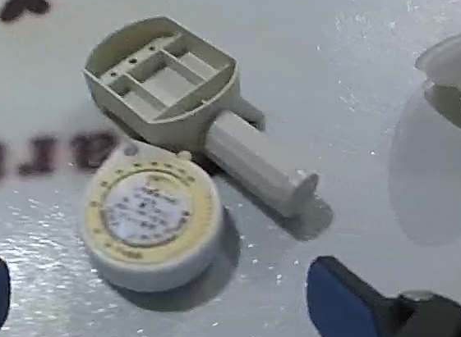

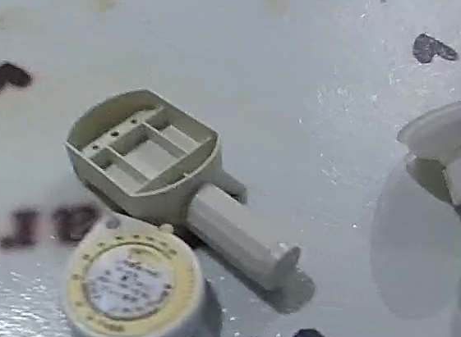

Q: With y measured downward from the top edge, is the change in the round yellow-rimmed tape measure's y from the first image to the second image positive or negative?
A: positive
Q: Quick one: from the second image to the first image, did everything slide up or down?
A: up
